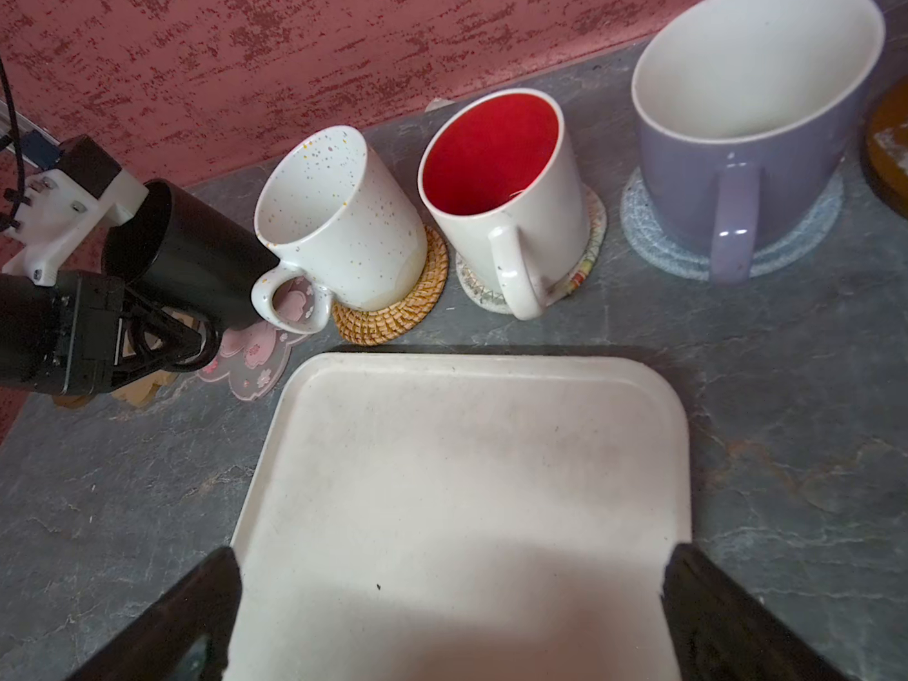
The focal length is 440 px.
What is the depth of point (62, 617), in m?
0.35
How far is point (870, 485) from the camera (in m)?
0.18
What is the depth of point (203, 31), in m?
0.43
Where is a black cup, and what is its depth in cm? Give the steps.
Position in the image: (195, 266)
Edge pixels: (168, 305), (220, 214)
Size in the image = sqrt((220 - 168)^2 + (305 - 214)^2) = 105 px
Actual size: about 7.4 cm
Depth = focal length * actual size / size in the image = 440 * 7.4 / 105 = 31.0 cm
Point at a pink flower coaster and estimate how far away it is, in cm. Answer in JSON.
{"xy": [251, 353], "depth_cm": 38.6}
